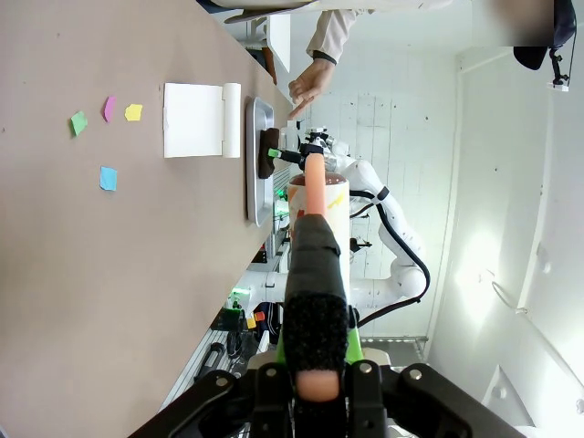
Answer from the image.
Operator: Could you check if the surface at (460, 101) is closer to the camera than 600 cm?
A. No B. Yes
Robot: B
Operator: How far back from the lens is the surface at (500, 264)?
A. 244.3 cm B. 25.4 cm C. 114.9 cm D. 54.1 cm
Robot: A
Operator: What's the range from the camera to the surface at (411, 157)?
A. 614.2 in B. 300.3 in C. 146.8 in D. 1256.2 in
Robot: C
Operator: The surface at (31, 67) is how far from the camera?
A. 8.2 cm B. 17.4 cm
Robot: B
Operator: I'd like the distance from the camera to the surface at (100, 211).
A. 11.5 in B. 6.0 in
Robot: A
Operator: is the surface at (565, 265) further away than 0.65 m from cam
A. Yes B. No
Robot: A
